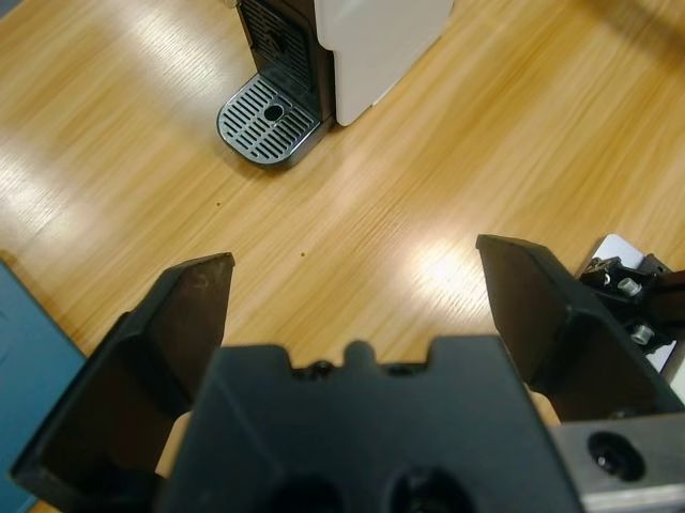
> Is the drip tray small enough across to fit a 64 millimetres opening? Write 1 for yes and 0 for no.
0
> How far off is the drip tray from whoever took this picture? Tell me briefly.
Estimated at 305 millimetres.
